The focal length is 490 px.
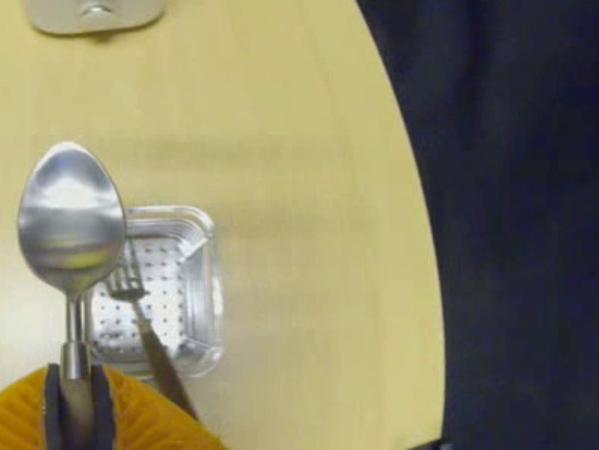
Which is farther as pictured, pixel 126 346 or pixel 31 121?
pixel 31 121

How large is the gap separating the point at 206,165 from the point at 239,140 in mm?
38

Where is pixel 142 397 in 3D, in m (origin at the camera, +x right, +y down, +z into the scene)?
(-0.037, 0.055, 0.121)

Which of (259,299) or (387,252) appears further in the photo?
(387,252)

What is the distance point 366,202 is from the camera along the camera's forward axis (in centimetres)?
41.2

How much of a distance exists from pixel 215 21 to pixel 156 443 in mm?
404

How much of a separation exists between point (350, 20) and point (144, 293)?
35.1cm

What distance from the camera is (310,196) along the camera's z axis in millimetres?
395

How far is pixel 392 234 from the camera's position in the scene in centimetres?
41.5

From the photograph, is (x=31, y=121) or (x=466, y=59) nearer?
(x=31, y=121)

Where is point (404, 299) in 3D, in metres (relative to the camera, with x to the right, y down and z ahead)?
(0.094, 0.072, 0.407)

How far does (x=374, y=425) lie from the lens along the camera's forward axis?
0.370 meters

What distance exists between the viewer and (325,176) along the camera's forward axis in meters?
0.404

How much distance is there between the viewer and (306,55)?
1.392 ft

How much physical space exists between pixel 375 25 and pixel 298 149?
699 millimetres

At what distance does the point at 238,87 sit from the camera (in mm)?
395

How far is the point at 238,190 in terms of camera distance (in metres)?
0.376

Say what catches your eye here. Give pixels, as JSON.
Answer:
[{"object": "wire cutlery holder", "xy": [183, 290]}, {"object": "metal spoon", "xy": [71, 220]}]
